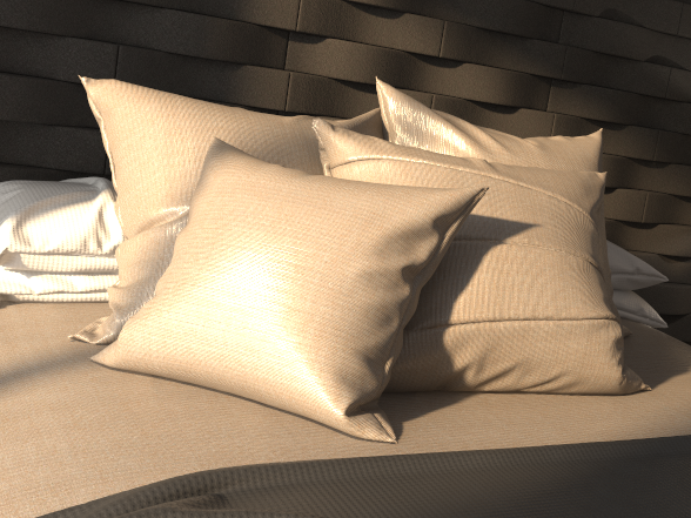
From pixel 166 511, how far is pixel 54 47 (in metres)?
1.51

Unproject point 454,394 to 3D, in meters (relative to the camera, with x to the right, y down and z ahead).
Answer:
(0.19, 0.24, 1.82)

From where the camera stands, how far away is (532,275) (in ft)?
5.97

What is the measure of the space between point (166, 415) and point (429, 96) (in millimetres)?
1442

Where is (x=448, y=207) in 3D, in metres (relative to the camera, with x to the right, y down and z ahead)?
(0.17, -0.08, 1.69)

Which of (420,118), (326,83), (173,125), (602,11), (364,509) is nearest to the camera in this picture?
(364,509)

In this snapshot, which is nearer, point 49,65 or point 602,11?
point 49,65

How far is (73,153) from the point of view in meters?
2.50

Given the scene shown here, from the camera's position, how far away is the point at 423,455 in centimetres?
144

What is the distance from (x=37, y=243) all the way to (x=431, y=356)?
2.58 ft

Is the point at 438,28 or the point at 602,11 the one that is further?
the point at 602,11

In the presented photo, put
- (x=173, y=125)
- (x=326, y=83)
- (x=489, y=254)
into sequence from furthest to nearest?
1. (x=326, y=83)
2. (x=173, y=125)
3. (x=489, y=254)

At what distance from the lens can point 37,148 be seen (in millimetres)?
2489

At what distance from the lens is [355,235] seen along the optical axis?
5.39ft

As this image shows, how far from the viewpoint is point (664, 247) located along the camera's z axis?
10.6ft

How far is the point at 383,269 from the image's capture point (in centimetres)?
163

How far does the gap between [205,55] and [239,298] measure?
1.07 meters

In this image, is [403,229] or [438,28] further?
[438,28]

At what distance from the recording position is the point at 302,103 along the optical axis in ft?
8.73

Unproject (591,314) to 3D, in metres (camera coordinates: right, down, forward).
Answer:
(0.44, 0.10, 1.84)

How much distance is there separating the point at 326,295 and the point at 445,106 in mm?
1334

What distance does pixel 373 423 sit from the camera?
157cm

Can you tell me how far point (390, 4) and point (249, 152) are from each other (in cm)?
87
